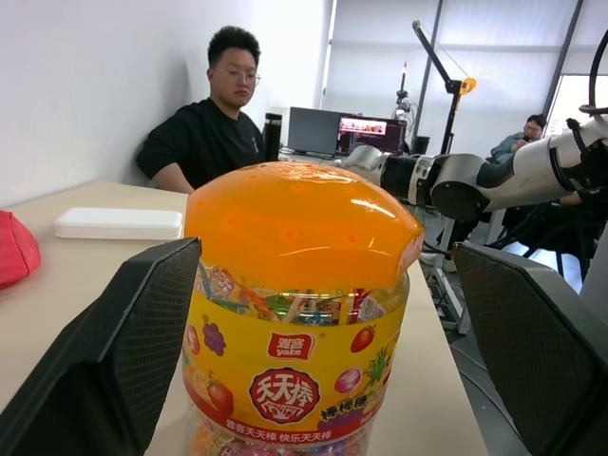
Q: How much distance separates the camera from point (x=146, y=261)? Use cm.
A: 7.4 centimetres
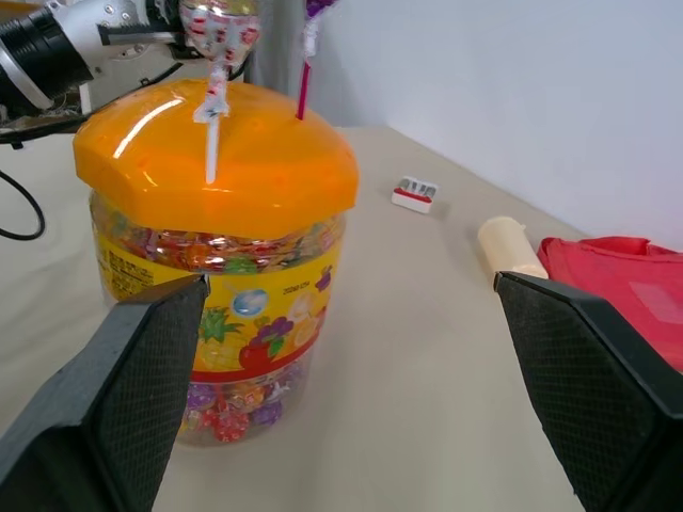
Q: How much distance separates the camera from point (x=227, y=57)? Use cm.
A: 15.2 centimetres
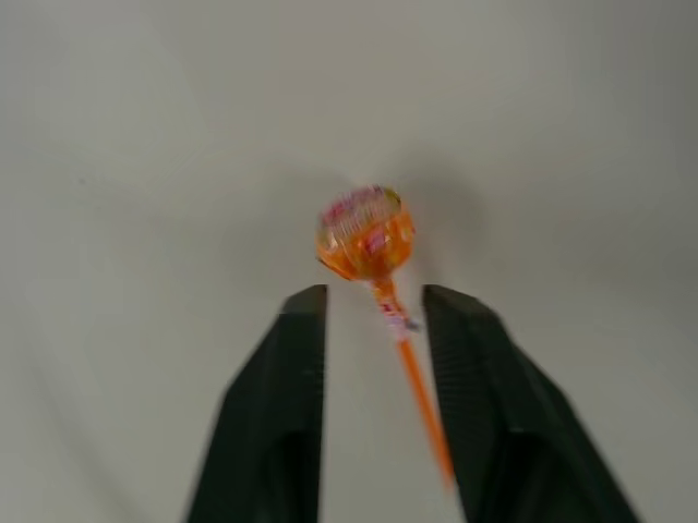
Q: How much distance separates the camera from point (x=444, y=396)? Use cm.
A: 8.5 centimetres
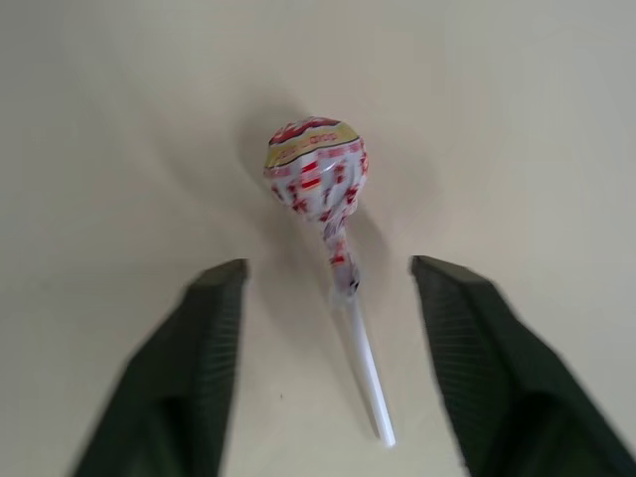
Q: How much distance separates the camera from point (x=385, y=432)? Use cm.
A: 11.4 centimetres
